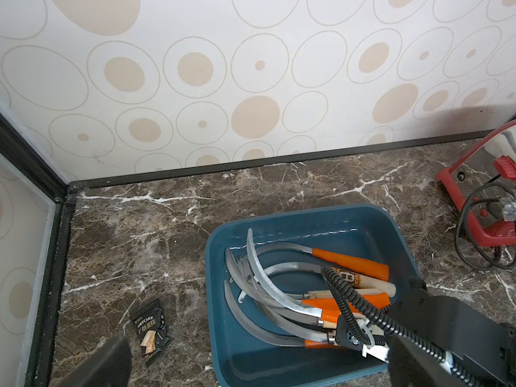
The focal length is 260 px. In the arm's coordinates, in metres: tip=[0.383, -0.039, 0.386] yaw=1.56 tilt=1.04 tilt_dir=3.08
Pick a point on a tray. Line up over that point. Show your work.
Tray: at (253, 367)
Going straight down, the gripper lands at: (243, 372)
Offset right in the picture: about 0.016 m
Offset up in the picture: about 0.006 m
Picture right, in the arm's axes = (cos(yaw), sin(yaw)) = (cos(1.56), sin(1.56)) = (0.011, 1.000)
Picture up, in the arm's axes = (-sin(yaw), cos(yaw)) = (-1.000, 0.011)
Move = offset right * picture right + offset up * picture up = 0.016 * (0.011, 1.000) + 0.006 * (-1.000, 0.011) = (-0.006, 0.016) m
New position = tip + move = (0.383, -0.039) + (-0.006, 0.016) = (0.377, -0.023) m
Length of the move = sqrt((-0.006)^2 + 0.016^2) = 0.017 m
Lined up to begin with (within 0.02 m)? 0.017 < 0.02, so yes
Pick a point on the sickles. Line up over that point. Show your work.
Sickles: at (347, 260)
Going straight down, the gripper lands at: (243, 372)
Offset right in the picture: about 0.192 m
Offset up in the picture: about 0.169 m
Picture right, in the arm's axes = (cos(yaw), sin(yaw)) = (cos(1.56), sin(1.56)) = (0.011, 1.000)
Picture up, in the arm's axes = (-sin(yaw), cos(yaw)) = (-1.000, 0.011)
Move = offset right * picture right + offset up * picture up = 0.192 * (0.011, 1.000) + 0.169 * (-1.000, 0.011) = (-0.167, 0.194) m
New position = tip + move = (0.383, -0.039) + (-0.167, 0.194) = (0.216, 0.155) m
Length of the move = sqrt((-0.167)^2 + 0.194^2) = 0.256 m
Lined up to begin with (within 0.02 m)? 0.256 >= 0.02, so no
